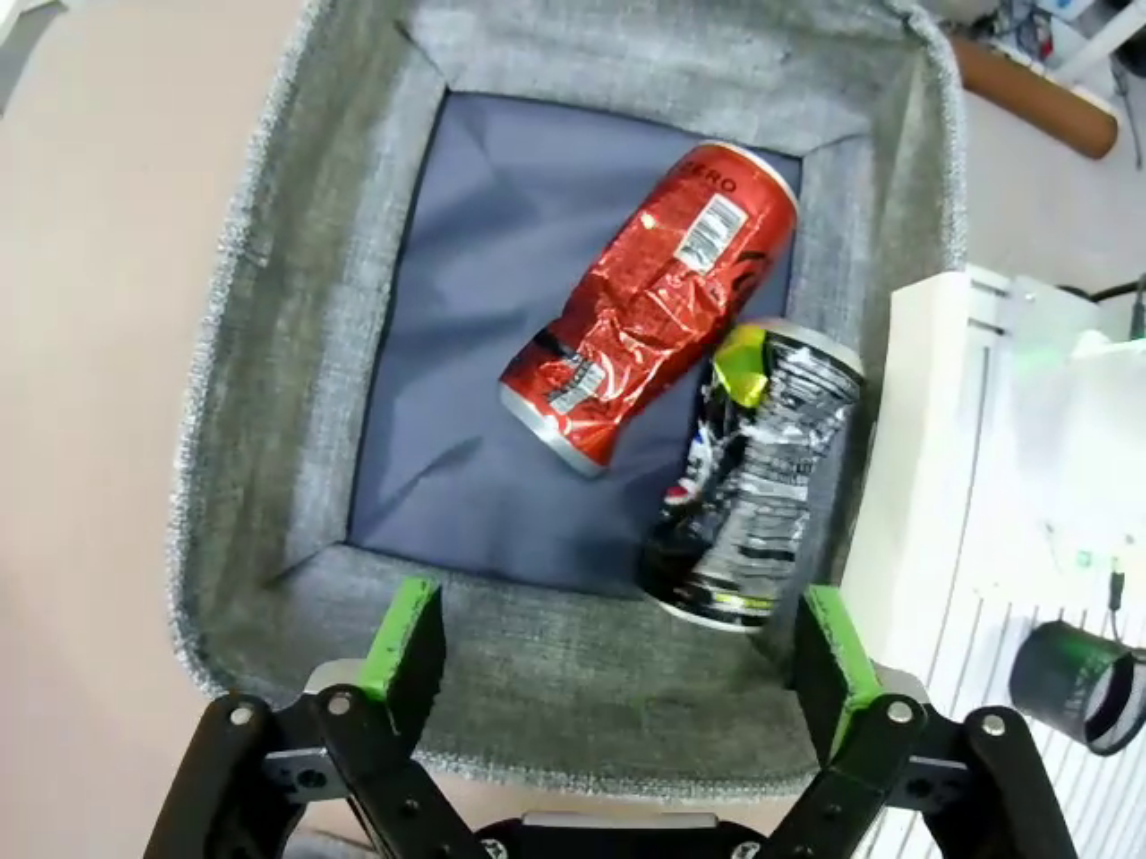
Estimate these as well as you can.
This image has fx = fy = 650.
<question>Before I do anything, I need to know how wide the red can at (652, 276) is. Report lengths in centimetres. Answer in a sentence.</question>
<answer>I'd say 5.1 cm.</answer>
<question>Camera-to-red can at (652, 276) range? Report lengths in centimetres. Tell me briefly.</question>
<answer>Maybe 21.6 cm.</answer>
